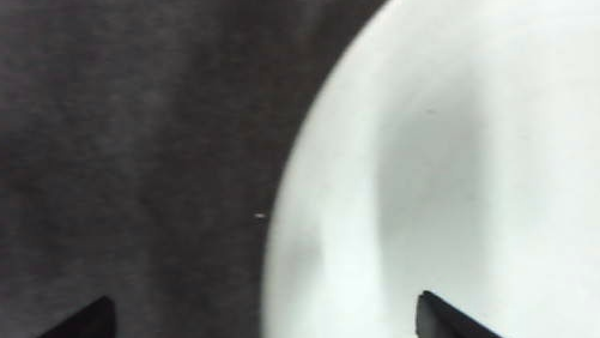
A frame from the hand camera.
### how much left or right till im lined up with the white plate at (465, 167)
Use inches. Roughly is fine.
Right 2 inches.

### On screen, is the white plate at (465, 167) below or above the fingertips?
Above.

